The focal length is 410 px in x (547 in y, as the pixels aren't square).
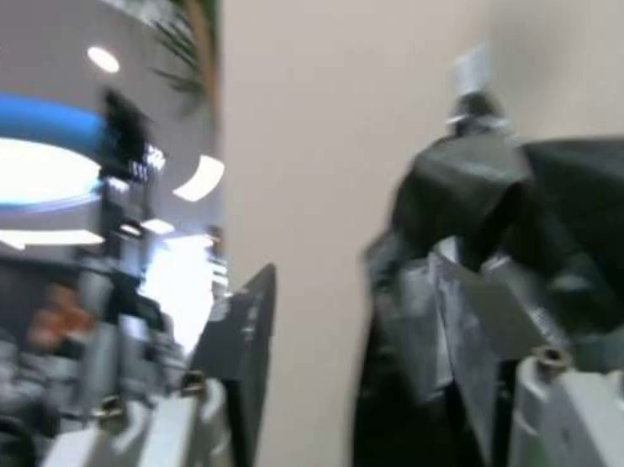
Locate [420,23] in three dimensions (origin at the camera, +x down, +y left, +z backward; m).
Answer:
(-0.209, -0.143, -0.544)

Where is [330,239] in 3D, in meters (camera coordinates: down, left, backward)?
(0.007, -0.027, -0.616)

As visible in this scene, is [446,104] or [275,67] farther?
[275,67]

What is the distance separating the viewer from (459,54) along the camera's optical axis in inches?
19.62

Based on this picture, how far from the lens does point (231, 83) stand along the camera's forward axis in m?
0.853

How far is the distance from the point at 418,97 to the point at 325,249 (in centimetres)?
21.1

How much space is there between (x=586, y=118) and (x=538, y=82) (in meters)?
0.058

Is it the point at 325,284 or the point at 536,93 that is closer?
the point at 536,93

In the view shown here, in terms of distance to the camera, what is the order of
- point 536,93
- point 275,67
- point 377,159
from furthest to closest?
point 275,67
point 377,159
point 536,93

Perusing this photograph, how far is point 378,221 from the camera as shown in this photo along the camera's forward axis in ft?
1.826

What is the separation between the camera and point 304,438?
61.7cm

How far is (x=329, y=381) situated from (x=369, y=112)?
0.297 meters

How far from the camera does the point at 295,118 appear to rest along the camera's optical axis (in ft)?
2.290

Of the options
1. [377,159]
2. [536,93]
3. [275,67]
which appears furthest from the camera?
[275,67]

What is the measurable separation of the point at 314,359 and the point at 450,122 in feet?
1.038

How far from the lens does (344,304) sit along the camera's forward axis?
1.922 feet

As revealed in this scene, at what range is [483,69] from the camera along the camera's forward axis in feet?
1.561

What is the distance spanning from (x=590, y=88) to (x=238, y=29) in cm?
66.4

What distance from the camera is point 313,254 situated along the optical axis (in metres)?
0.637

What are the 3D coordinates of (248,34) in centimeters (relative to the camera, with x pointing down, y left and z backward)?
(-29.9, 12.7, -83.2)

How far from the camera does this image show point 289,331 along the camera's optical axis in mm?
657

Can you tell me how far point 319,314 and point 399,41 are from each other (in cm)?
31.3

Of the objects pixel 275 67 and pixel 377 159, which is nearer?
pixel 377 159
